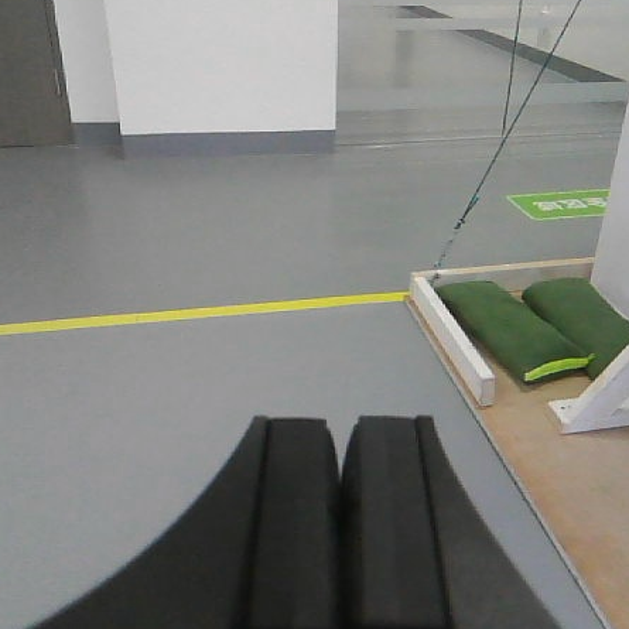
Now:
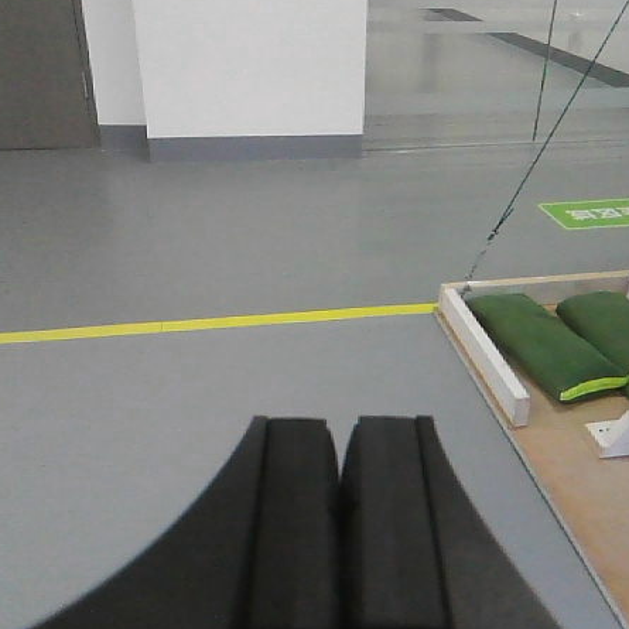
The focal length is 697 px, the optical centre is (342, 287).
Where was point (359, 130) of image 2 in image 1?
[332, 126]
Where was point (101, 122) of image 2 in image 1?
[74, 120]
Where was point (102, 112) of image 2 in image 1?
[75, 110]
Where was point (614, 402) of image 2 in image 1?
[576, 381]
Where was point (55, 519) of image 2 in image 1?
[37, 502]
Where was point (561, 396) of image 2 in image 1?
[526, 376]
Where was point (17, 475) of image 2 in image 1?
out of view
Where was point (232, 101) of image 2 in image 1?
[206, 97]
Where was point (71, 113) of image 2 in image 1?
[45, 111]
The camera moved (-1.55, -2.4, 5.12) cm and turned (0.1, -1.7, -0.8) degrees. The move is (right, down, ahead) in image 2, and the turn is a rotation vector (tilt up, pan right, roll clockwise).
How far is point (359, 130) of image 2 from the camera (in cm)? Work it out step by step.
In image 1: (332, 126)
Lens distortion: small
With the camera's turn undone = (332, 126) rotated by (-0.1, 1.7, 0.8) degrees = (355, 127)
Parallax in x = 355 - 359 = -4 px, too small to triangulate
Depth by eye ≈ 316.4 cm
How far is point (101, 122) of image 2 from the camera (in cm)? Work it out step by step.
In image 1: (74, 120)
Lens distortion: small
With the camera's turn undone = (74, 120) rotated by (-0.1, 1.7, 0.8) degrees = (100, 120)
Parallax in y = 120 - 122 = -2 px, too small to triangulate
Depth by eye ≈ 320.4 cm
